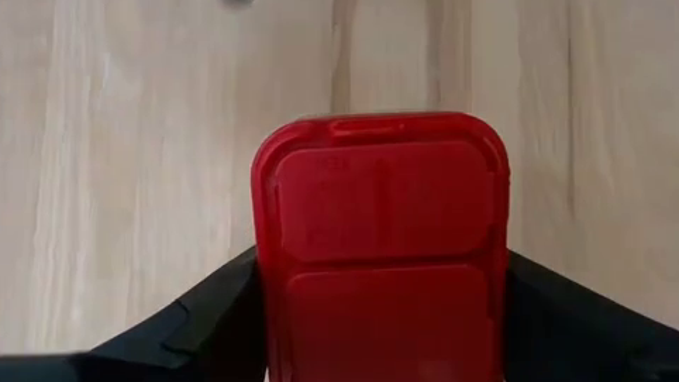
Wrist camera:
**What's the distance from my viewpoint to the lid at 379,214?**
8.1 centimeters

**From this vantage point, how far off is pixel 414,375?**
8.9 centimeters

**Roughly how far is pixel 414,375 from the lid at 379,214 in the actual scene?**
3.3 centimeters

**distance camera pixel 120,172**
21.7 centimeters

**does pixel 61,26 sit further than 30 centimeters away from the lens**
nope

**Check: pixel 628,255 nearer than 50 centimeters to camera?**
yep

